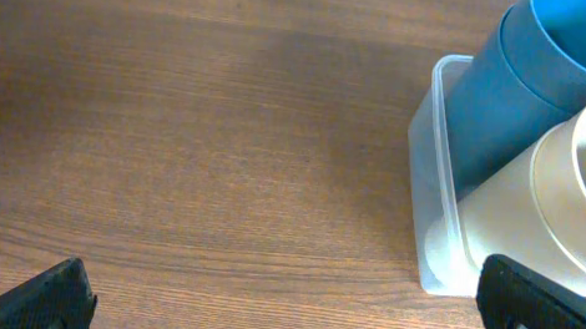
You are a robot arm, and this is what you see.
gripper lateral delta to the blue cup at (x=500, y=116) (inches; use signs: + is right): 5.3
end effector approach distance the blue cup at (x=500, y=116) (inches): 6.5
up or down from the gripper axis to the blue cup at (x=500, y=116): down
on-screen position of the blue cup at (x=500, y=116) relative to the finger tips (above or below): above
